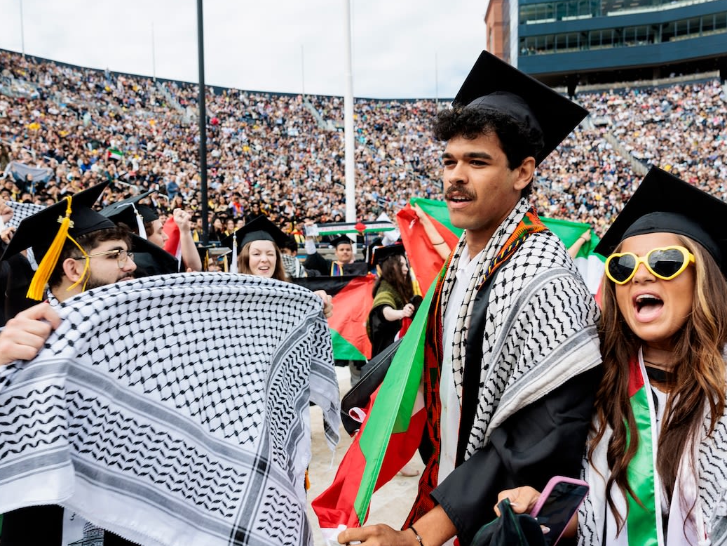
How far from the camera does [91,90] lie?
108ft

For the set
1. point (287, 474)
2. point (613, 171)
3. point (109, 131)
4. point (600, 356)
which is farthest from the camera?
point (613, 171)

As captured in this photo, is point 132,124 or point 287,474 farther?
point 132,124

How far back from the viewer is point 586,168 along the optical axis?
35923 mm

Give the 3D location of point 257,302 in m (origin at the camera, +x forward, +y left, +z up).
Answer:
(2.01, 0.37, -0.10)

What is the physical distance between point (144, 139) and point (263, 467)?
31047mm

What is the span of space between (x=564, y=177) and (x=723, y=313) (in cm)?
3646

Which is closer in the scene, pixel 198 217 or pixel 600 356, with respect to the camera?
pixel 600 356

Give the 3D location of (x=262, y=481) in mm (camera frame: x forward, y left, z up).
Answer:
(1755, 311, -643)

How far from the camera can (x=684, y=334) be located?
5.68 ft

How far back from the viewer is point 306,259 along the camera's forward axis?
9292 millimetres

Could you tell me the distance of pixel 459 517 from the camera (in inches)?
59.2

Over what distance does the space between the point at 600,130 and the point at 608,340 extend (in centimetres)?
4620

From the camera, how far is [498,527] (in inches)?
50.1

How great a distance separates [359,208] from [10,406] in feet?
91.0

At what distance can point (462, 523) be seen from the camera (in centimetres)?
150

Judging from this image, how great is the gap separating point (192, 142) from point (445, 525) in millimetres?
33320

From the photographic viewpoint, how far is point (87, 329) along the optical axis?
1424mm

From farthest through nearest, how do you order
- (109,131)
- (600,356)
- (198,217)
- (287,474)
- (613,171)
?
(613,171)
(109,131)
(198,217)
(287,474)
(600,356)

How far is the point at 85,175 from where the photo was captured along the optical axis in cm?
1846

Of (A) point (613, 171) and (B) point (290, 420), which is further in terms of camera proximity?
(A) point (613, 171)

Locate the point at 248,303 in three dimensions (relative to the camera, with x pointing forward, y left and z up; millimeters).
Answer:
(1969, 396, -105)

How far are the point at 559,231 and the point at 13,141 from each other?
22.8 meters
